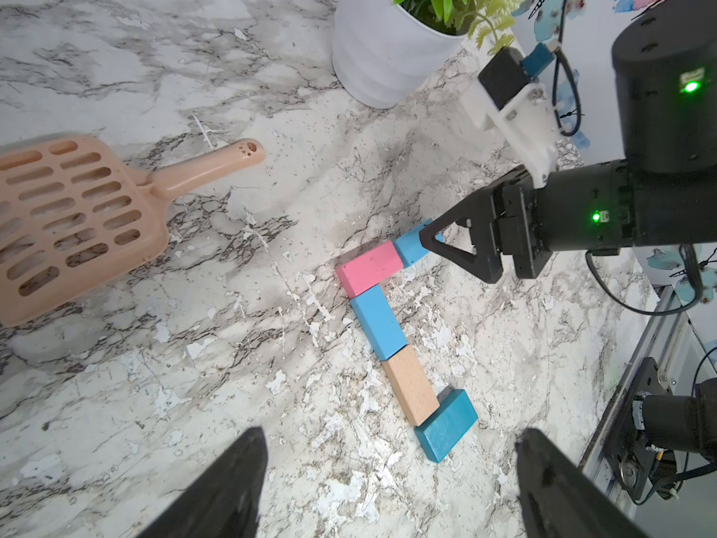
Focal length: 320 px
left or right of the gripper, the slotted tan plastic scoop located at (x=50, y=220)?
left

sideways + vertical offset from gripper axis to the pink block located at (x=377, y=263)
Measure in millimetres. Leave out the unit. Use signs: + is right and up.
[-11, -50]

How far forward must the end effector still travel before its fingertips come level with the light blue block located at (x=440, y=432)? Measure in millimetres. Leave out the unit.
125

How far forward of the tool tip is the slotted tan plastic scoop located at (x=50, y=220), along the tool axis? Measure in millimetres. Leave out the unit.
117

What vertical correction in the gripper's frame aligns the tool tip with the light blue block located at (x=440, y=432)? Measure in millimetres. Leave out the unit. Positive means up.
-168

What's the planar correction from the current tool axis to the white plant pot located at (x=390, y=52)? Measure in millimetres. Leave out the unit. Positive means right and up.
[1, 116]

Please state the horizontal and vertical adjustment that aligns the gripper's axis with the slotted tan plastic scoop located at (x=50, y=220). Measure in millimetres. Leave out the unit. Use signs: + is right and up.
[-202, 23]

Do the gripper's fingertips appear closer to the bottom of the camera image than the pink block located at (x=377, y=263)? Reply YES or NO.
YES

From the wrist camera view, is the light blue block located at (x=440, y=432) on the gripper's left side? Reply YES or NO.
NO

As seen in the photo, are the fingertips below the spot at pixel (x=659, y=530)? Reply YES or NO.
NO

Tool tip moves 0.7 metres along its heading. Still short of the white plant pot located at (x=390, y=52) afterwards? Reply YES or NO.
NO

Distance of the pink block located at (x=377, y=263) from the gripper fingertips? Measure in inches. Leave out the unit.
8.3

